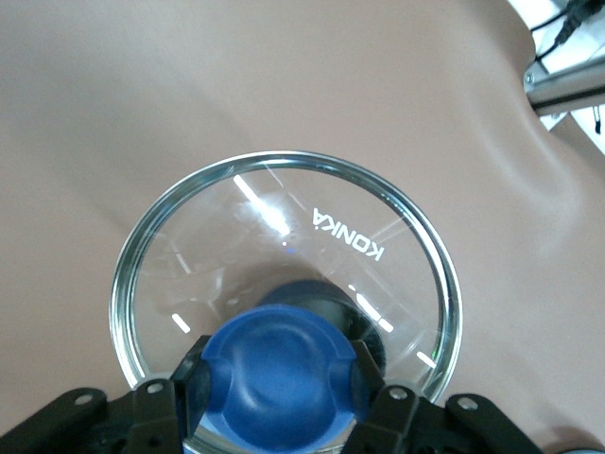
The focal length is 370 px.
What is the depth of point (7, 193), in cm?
42.5
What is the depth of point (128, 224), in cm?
44.4
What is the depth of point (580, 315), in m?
0.526
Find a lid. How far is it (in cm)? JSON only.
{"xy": [259, 222], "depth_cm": 21.0}
